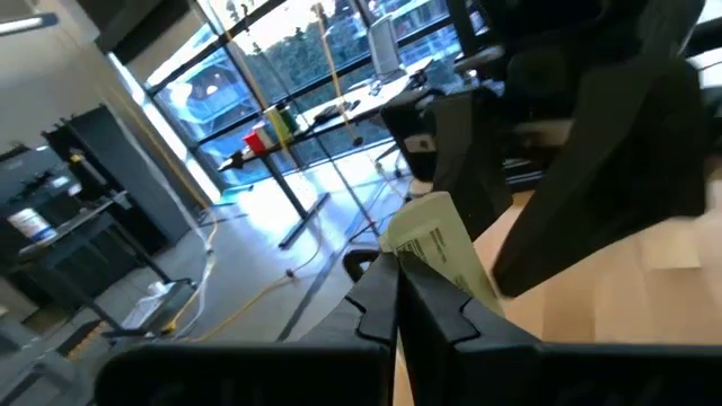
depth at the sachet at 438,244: 0.11 metres.
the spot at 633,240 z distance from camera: 0.41 metres.
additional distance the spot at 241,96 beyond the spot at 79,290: 1.44 metres.
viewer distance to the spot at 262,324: 2.24 metres.
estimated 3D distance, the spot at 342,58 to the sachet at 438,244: 3.56 metres.
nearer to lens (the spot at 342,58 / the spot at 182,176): The spot at 342,58.
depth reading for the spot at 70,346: 3.10 metres.
